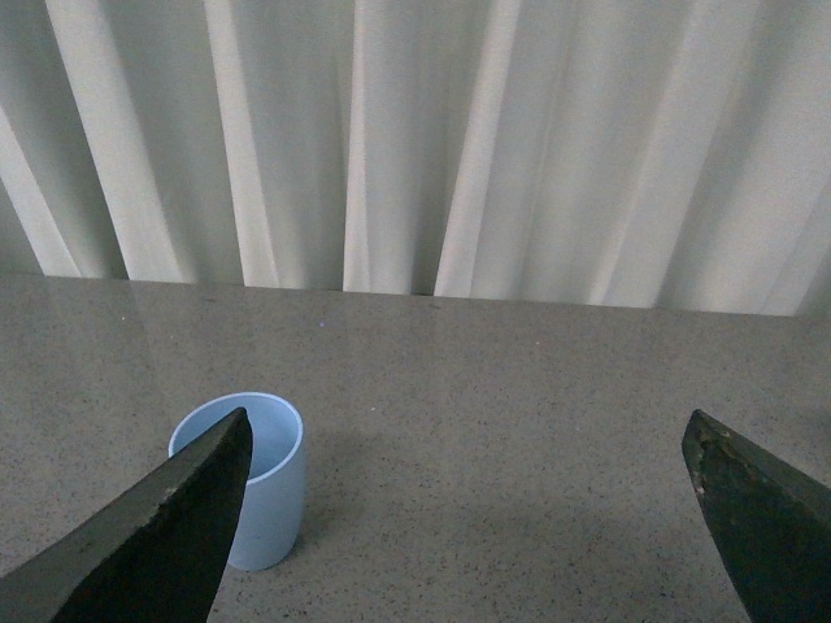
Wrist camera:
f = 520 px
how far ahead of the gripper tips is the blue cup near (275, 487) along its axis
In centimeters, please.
13.2 cm

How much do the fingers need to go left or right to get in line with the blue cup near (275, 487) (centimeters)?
8.9 cm left

